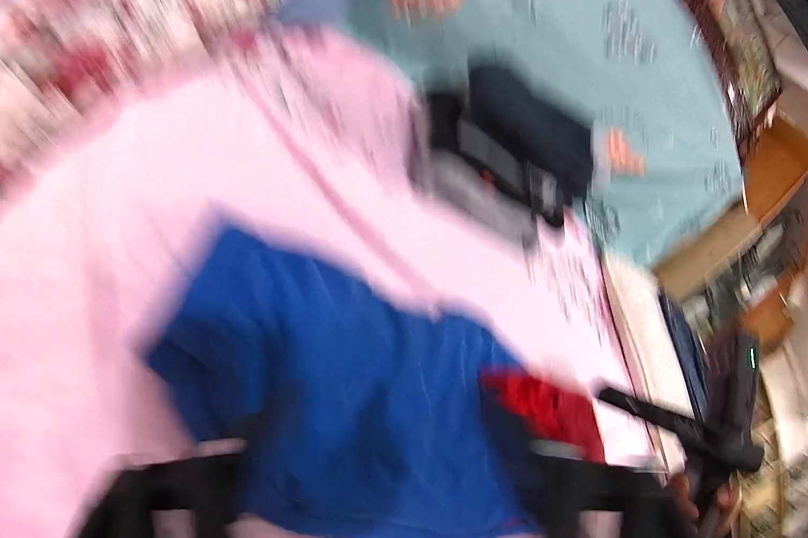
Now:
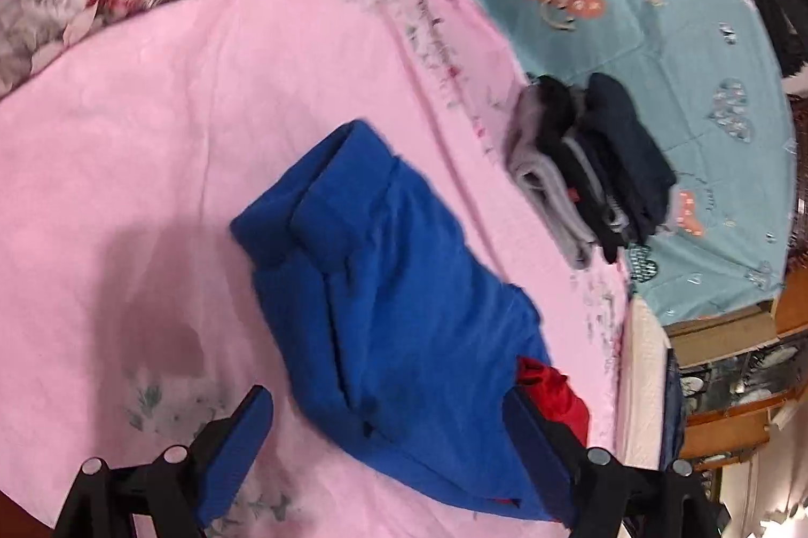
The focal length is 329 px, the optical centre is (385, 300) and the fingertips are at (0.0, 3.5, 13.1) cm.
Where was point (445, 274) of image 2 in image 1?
[345, 335]
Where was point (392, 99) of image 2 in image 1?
[265, 169]
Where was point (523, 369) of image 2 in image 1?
[484, 388]
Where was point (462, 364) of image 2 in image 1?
[408, 412]
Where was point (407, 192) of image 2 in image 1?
[272, 271]
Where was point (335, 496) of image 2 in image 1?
out of view
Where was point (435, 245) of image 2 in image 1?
[321, 312]
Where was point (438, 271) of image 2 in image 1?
[336, 334]
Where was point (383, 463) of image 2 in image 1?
[341, 533]
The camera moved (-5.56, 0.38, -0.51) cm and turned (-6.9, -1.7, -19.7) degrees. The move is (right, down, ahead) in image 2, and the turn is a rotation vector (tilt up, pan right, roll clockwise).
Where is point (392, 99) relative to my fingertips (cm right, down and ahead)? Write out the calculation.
Same point in image 1: (265, 169)
Lens distortion: too large to triangulate
Estimated depth ~ 25.7 cm
Right of the camera ~ 0.6 cm
Down from the camera ~ -18.2 cm
Offset = (right, down, depth) - fingertips = (0.6, -18.2, 25.7) - (0.0, 3.5, 13.1) = (0.6, -21.7, 12.6) cm
If I closed now, would that point be between the fingertips? no
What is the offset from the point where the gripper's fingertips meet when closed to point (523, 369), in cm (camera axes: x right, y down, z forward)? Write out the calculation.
Same point in image 1: (484, 388)
Lens distortion: too large to triangulate
Estimated depth ~ 27.3 cm
Right of the camera ~ 12.5 cm
Down from the camera ~ 6.2 cm
Offset = (right, down, depth) - fingertips = (12.5, 6.2, 27.3) - (0.0, 3.5, 13.1) = (12.5, 2.7, 14.2) cm
If I closed now, would that point be between the fingertips? no
